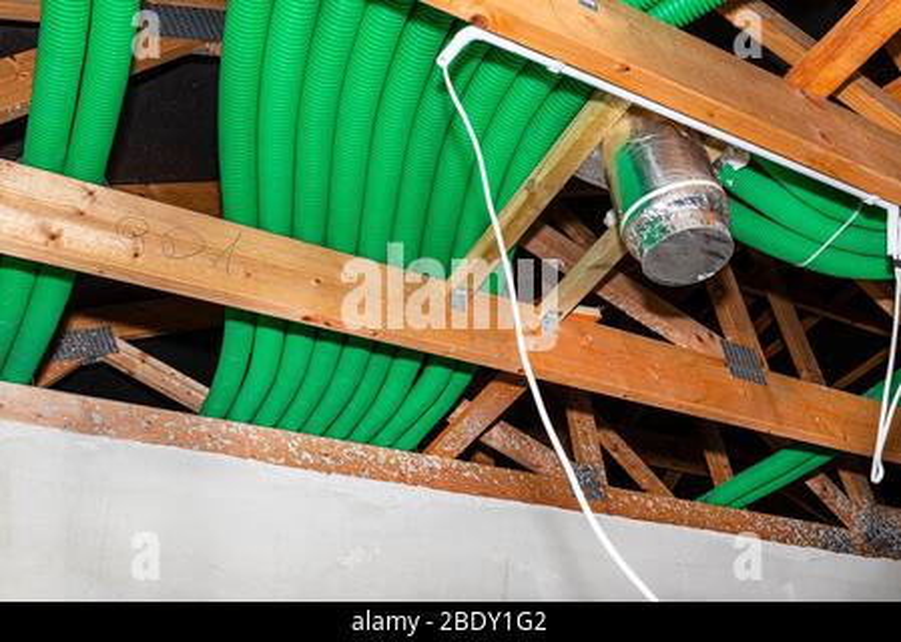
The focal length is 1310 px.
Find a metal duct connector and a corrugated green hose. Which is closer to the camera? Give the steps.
Metal duct connector: pixel (667, 199), depth ≈ 208.3 cm
Corrugated green hose: pixel (390, 177), depth ≈ 235.1 cm
Comparison: 208.3 < 235.1
Closer: metal duct connector
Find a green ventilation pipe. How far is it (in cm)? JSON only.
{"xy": [775, 470], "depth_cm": 329.1}
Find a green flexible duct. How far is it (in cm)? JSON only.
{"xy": [412, 223], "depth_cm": 248.4}
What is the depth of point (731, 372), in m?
2.946
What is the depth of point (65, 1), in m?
2.041
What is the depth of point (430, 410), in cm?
294.6
